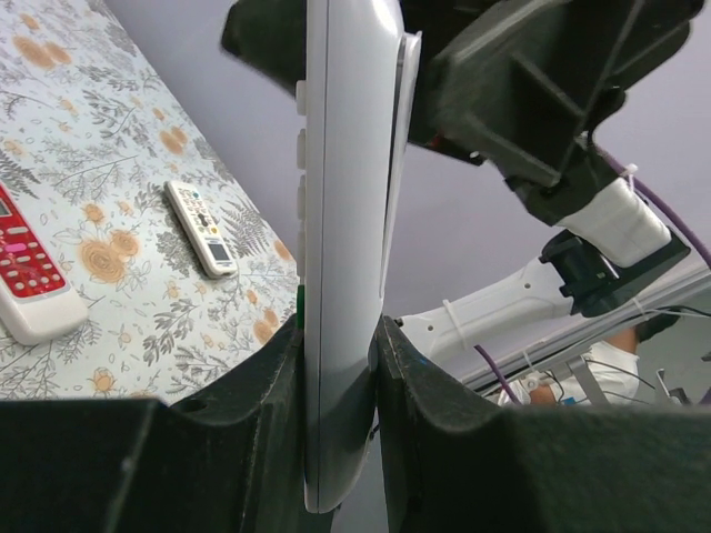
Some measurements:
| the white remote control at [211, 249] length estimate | 5.2 inches |
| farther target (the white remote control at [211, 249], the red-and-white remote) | the white remote control |
